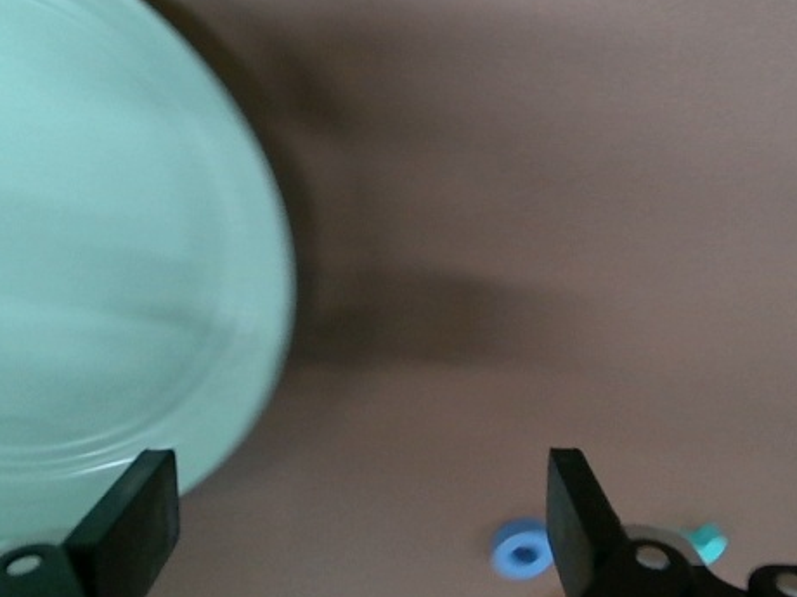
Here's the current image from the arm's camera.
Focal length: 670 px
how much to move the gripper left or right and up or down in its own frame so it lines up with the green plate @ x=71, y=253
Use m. Move 0.092 m to the left and 0.046 m up.
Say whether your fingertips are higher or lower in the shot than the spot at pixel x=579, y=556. In the shot, the fingertips appear higher than the spot at pixel x=579, y=556.
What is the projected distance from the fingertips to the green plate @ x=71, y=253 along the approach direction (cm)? The green plate @ x=71, y=253: 4.4 cm.
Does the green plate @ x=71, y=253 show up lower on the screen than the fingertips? No.
